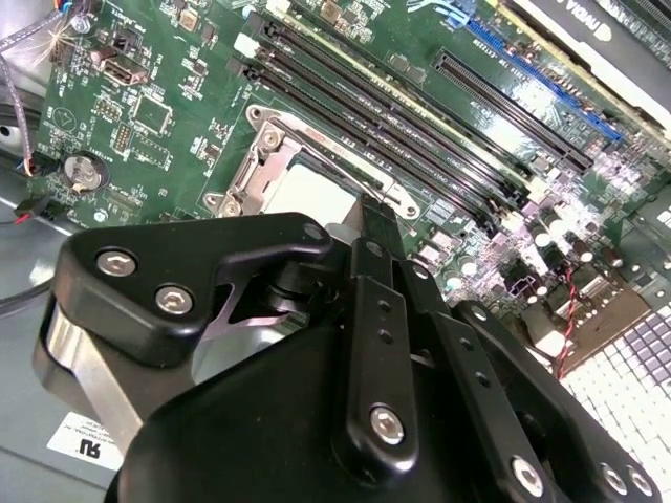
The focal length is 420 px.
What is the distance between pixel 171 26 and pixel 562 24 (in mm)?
160

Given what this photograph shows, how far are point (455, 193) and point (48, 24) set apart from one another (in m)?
0.217

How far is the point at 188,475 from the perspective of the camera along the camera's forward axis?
2.02 inches

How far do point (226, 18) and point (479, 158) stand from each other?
0.441 ft

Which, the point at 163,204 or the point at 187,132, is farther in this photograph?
the point at 163,204

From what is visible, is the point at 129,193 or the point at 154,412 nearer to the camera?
the point at 154,412

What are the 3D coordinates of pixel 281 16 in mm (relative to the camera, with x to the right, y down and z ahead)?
(-22, -98, 172)

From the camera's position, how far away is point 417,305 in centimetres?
11.0

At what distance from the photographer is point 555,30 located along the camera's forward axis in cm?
11.6

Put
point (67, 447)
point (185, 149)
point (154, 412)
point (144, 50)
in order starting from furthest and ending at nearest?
point (185, 149) → point (144, 50) → point (67, 447) → point (154, 412)

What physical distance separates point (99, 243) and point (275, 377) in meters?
0.040

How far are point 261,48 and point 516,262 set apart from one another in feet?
0.566

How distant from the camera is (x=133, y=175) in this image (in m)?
0.227

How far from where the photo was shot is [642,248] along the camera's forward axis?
21.1cm

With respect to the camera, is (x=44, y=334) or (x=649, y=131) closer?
(x=44, y=334)

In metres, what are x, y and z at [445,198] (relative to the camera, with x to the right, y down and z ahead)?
(0.057, -0.026, 0.214)

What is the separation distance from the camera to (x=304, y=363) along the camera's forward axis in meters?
0.078

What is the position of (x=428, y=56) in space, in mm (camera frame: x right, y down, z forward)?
(42, -86, 184)

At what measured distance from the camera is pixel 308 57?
0.606 feet

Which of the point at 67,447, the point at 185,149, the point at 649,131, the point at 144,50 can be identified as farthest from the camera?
the point at 185,149

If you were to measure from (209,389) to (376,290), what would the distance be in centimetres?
4.6

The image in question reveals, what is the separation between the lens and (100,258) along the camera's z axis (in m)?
0.073

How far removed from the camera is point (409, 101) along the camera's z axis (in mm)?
193
